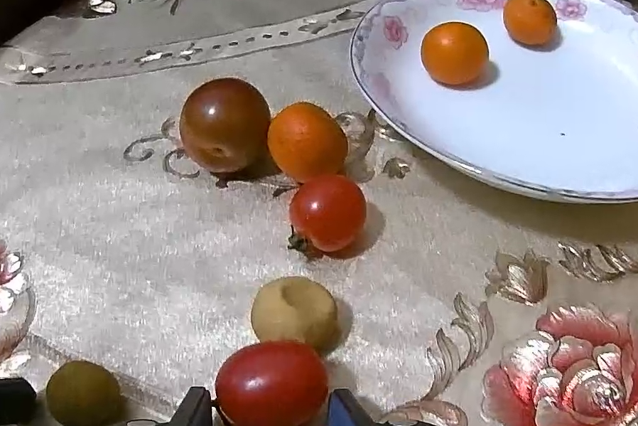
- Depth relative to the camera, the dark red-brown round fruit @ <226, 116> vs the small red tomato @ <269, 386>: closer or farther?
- Farther
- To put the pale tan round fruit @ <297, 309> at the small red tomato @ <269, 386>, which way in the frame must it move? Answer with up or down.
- Down
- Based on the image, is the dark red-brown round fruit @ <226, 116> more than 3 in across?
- No
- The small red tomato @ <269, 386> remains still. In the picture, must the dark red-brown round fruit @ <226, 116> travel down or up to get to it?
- Down
